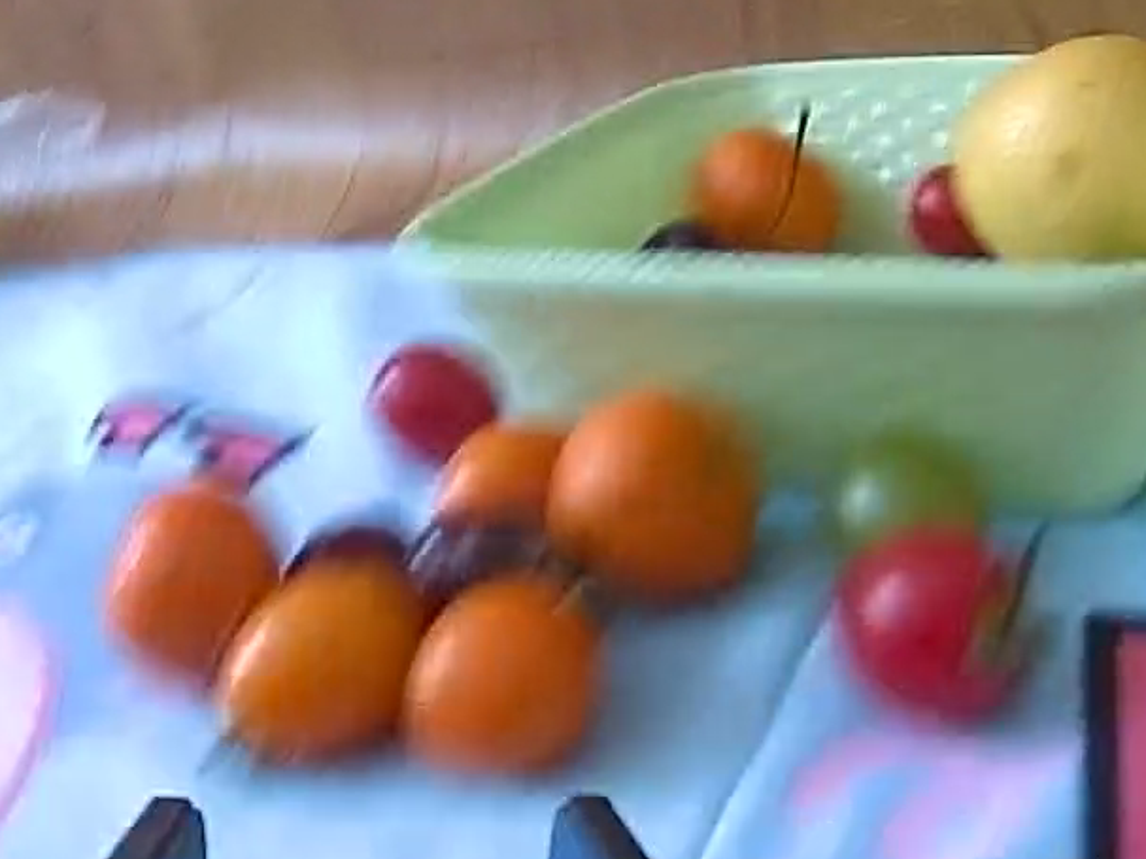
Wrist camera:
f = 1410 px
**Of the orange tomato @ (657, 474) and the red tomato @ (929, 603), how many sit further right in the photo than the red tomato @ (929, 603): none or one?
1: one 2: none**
2

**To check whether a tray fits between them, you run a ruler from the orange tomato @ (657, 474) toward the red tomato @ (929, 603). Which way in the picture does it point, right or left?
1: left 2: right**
2

